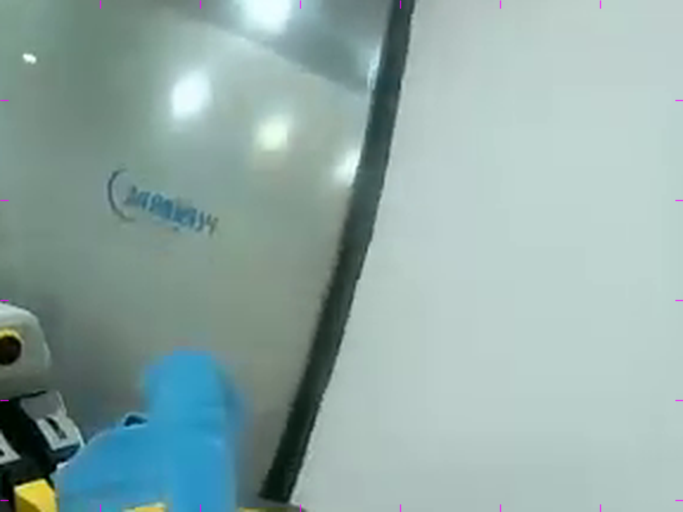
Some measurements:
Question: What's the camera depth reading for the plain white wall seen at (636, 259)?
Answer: 23.3 inches

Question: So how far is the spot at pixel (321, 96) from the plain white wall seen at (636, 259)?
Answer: 32.8 inches

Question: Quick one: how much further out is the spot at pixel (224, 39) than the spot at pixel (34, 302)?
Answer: 8.3 inches

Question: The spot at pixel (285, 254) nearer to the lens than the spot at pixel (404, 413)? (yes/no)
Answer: no

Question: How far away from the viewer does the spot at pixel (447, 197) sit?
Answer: 38.7 inches

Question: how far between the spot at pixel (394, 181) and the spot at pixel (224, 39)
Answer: 20.1 inches

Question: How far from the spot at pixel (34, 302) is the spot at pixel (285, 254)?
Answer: 21.8 inches

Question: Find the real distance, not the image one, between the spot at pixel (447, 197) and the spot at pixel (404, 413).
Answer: 16.5 inches

